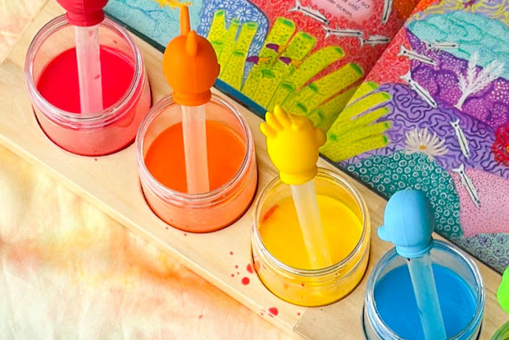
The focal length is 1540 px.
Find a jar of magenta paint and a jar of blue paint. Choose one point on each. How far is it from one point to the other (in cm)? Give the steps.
Jar of magenta paint: pixel (65, 89), depth ≈ 78.5 cm
Jar of blue paint: pixel (403, 296), depth ≈ 77.1 cm
Gap across the image ≈ 20.3 cm
Depth gap = 78.5 - 77.1 = 1.4 cm
Distance = sqrt(gap across the image^2 + depth gap^2) = sqrt(20.3^2 + 1.4^2) = 20.3 cm
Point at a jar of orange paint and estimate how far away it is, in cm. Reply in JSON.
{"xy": [172, 166], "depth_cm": 78.0}
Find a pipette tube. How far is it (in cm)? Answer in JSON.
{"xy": [195, 149], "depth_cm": 74.9}
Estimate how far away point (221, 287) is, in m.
0.798
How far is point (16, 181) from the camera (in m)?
0.824
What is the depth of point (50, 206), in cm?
82.2
